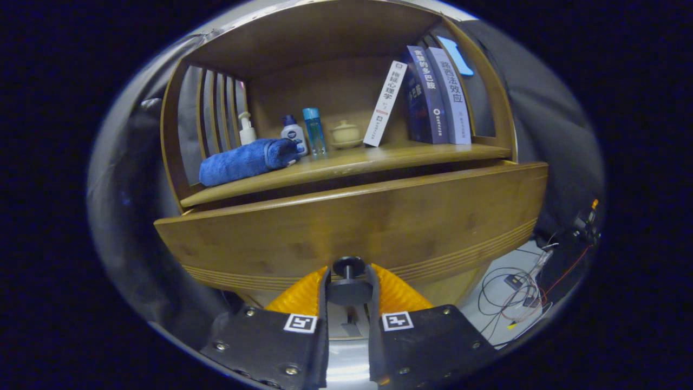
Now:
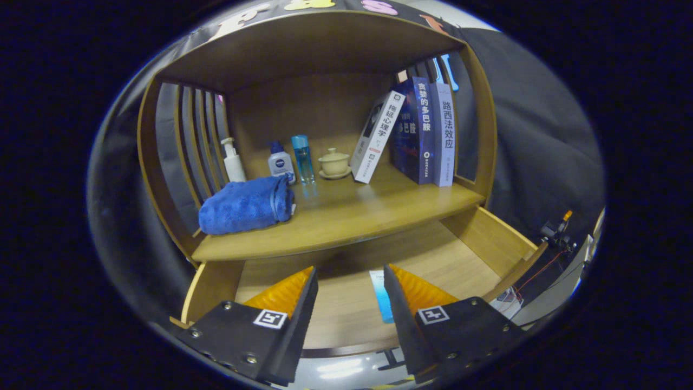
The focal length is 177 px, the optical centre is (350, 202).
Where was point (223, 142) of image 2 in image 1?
[240, 116]
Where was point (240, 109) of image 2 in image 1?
[260, 93]
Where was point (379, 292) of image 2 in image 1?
hidden
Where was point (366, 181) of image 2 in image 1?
[375, 143]
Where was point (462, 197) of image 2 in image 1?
[481, 147]
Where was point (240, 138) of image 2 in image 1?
[258, 118]
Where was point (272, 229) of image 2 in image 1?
[263, 175]
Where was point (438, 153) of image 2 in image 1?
[448, 109]
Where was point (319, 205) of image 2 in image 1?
[319, 159]
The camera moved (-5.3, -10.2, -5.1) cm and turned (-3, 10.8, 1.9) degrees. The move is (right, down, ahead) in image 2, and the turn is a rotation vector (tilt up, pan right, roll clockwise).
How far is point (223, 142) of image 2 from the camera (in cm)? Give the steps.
Same point in image 1: (240, 116)
Lens distortion: too large to triangulate
Depth ≈ 33.1 cm
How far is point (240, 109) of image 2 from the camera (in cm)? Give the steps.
Same point in image 1: (260, 93)
Lens distortion: too large to triangulate
Depth ≈ 37.7 cm
